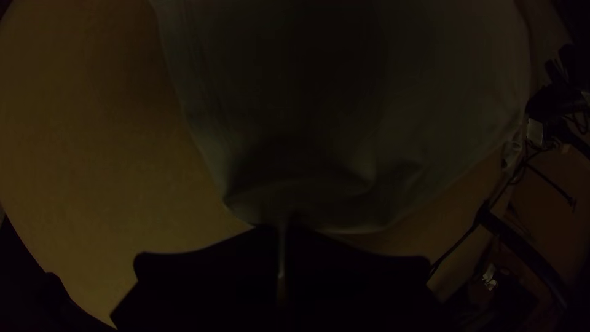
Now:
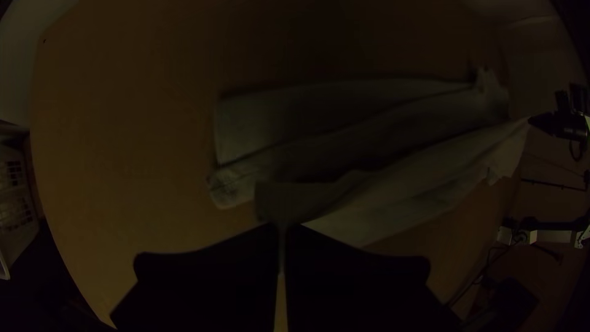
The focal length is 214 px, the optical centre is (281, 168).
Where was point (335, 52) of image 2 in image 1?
out of view
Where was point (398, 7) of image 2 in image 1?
out of view
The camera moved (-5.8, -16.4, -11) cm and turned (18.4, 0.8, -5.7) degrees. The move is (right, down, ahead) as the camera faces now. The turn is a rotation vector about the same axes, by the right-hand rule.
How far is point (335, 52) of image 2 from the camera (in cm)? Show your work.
Match in image 1: out of view, so can't triangulate
Depth: about 19.4 cm
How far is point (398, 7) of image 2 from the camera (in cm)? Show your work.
Match in image 1: out of view, so can't triangulate
Depth: about 21.0 cm
